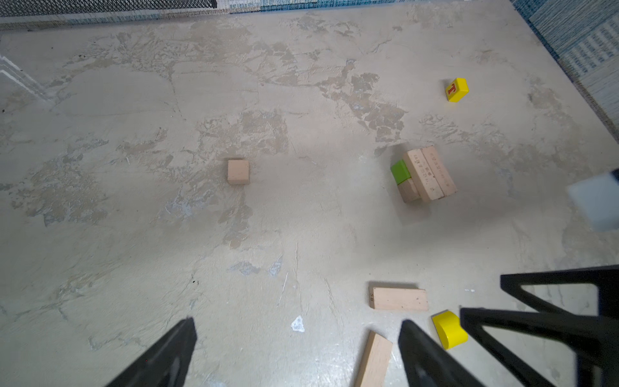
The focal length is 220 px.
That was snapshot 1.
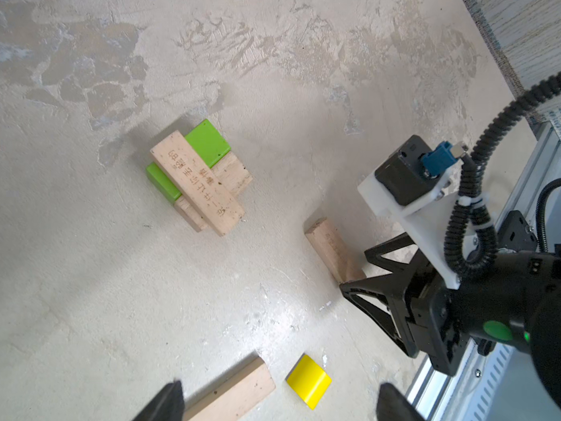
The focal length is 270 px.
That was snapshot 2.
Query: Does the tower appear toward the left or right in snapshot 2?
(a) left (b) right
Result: (a)
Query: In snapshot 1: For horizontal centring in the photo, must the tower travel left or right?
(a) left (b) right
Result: (a)
